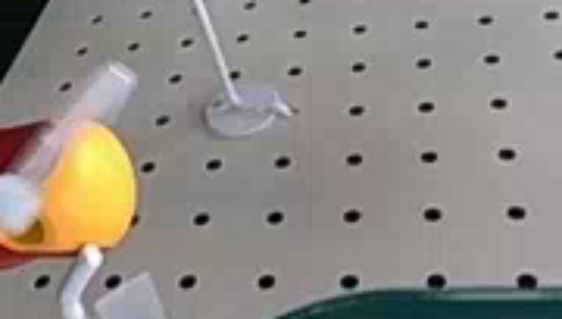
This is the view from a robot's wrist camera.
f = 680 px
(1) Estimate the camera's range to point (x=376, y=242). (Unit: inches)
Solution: 9.5
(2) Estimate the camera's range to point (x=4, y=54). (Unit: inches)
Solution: 15.2
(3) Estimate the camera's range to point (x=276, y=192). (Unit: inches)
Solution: 10.5
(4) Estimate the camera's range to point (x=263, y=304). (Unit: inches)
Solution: 9.1
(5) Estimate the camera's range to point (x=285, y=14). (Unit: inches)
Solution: 13.9
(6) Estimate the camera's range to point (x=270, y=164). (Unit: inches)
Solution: 10.9
